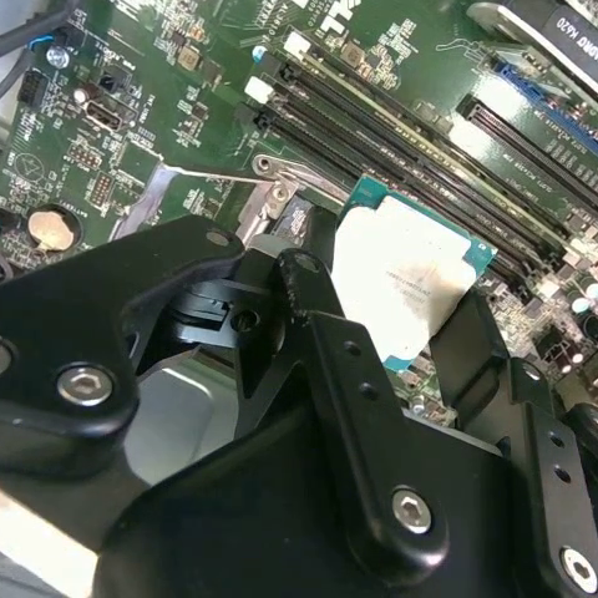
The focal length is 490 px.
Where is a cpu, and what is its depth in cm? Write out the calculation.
Position in the image: (399, 280)
Edge pixels: (335, 241), (449, 314)
Apparent span = √((449 − 335)² + (314 − 241)²) = 135 px
Actual span ≈ 4.1 cm
Distance from the camera = focal length × actual span ÷ apparent span = 490 × 4.1 ÷ 135 = 14.9 cm
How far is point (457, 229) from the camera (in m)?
0.139
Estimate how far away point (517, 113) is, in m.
0.202
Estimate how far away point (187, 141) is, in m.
0.209
